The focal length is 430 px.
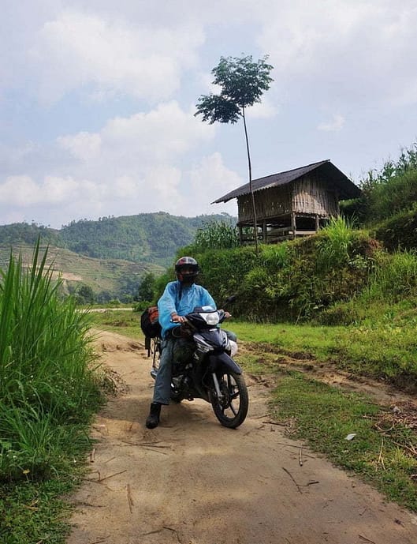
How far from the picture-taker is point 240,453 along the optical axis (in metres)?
3.31

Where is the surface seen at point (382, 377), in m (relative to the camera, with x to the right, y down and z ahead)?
(2.15, 1.29, 5.27)

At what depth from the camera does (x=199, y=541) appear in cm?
217

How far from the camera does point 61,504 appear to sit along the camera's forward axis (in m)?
2.46

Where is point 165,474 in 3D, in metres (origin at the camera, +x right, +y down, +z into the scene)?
(-0.29, 1.38, 2.91)

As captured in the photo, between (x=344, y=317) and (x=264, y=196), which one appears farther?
(x=264, y=196)

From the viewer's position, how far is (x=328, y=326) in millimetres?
9531

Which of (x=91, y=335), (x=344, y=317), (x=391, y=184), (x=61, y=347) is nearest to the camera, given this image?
(x=61, y=347)

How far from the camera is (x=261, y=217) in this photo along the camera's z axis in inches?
739

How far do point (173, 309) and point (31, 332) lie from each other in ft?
4.53

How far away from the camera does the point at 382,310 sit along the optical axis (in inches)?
346

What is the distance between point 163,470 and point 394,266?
8889 millimetres

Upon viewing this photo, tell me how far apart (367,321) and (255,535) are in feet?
22.4

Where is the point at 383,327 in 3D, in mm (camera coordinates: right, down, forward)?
(3061, 965, 7473)

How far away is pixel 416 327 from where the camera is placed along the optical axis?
677 cm

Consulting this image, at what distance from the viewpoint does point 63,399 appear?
11.9 feet

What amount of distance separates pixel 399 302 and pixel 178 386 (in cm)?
618

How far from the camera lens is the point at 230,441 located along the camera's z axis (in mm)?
3566

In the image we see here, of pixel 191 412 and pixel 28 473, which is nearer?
pixel 28 473

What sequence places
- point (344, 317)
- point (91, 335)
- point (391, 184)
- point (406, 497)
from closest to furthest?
point (406, 497) < point (91, 335) < point (344, 317) < point (391, 184)

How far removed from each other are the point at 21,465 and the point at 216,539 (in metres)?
1.30

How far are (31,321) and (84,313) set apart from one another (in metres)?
1.20

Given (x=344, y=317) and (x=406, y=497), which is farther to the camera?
(x=344, y=317)
